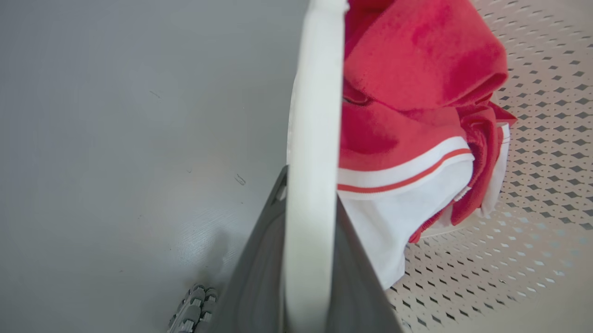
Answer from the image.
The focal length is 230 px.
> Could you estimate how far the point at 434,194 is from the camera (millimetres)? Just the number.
140
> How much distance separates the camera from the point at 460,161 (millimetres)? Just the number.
143
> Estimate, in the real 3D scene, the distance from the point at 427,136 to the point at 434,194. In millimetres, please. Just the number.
38
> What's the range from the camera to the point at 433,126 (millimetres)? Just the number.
136
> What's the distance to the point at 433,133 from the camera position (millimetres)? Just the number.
133
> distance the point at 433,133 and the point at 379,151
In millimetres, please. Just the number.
37
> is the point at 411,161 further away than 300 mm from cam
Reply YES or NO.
NO
